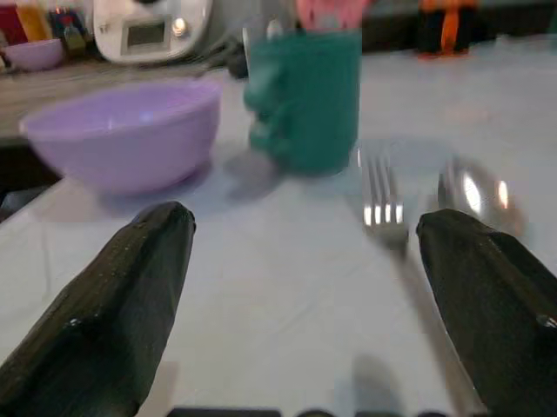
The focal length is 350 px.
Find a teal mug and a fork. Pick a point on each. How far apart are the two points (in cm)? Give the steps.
Teal mug: at (305, 100), depth ≈ 21.5 cm
Fork: at (381, 208), depth ≈ 18.9 cm
Offset across the image ≈ 7.6 cm
Depth offset = 21.5 - 18.9 = 2.6 cm
Total distance = √(offset across the image² + depth offset²) = √(7.6² + 2.6²) = 8.0 cm
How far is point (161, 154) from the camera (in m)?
0.228
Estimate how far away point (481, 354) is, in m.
0.073
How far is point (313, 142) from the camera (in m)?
0.234
